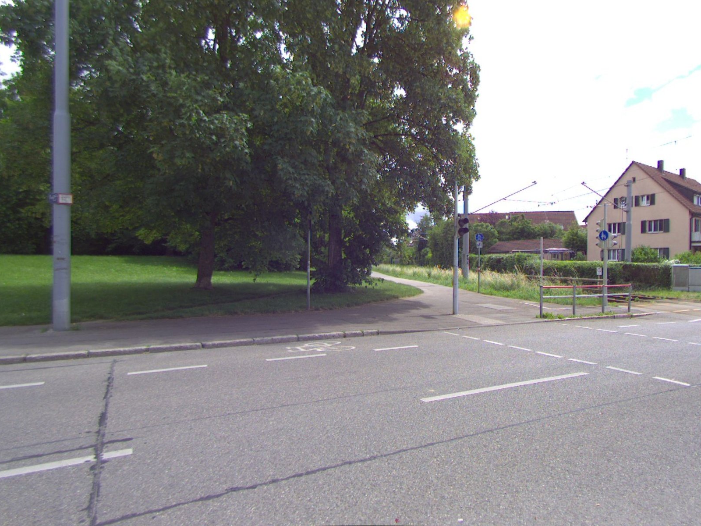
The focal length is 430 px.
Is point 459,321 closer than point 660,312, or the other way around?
point 459,321

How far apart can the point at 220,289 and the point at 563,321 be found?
37.7 feet

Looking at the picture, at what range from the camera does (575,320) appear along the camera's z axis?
1222 cm

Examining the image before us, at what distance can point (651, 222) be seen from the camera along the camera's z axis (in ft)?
145

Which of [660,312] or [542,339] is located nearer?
[542,339]

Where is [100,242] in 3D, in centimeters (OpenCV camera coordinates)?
(-2450, -197, 4379)

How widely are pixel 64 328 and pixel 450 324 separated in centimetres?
849

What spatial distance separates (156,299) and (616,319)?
13773 mm

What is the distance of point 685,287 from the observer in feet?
79.6

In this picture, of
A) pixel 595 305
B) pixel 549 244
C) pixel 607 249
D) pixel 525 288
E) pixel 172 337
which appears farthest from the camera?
pixel 549 244

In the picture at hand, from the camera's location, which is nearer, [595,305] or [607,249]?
[595,305]

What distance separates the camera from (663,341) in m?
8.70

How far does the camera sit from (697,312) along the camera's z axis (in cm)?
1432

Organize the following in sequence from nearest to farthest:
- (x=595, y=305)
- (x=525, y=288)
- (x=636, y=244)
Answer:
(x=595, y=305) < (x=525, y=288) < (x=636, y=244)

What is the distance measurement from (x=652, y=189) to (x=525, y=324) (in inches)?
1714

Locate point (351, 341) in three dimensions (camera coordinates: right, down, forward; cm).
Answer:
(3, 151, 862)

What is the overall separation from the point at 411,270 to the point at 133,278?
24.0 m

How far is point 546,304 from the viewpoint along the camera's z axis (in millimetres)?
15622

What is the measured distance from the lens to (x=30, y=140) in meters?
12.8

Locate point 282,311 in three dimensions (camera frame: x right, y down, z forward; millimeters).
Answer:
(-1886, 1306, 12234)

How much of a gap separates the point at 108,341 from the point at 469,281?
20.2m

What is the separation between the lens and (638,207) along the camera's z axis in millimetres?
45157

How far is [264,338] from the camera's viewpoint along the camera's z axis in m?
8.77
